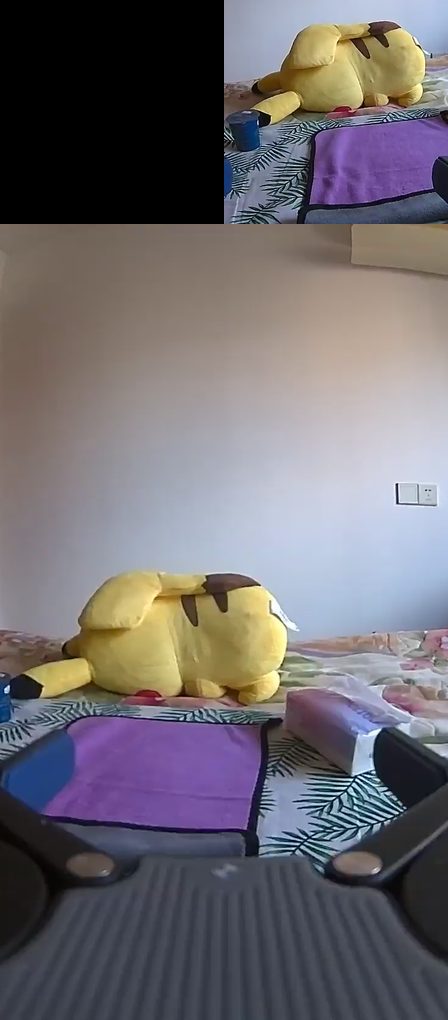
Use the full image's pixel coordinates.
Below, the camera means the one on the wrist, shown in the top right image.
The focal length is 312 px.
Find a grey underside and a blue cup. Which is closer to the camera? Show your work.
Grey underside: at (373, 219), depth ≈ 36.0 cm
Blue cup: at (244, 130), depth ≈ 57.6 cm
Depths: 36.0 < 57.6
Answer: grey underside
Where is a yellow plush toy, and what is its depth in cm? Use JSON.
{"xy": [352, 69], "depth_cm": 79.0}
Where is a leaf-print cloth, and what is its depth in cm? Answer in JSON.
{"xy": [273, 170], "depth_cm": 52.0}
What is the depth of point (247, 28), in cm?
179.3
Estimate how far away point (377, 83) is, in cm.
79.6
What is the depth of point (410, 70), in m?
0.788
